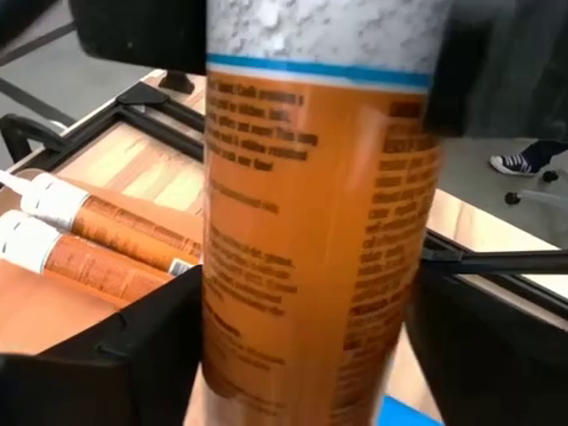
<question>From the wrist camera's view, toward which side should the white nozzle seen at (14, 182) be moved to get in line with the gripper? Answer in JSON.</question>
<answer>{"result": "right"}</answer>
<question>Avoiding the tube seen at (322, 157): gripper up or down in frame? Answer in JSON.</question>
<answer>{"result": "down"}</answer>
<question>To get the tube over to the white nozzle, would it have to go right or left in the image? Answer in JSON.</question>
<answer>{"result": "left"}</answer>
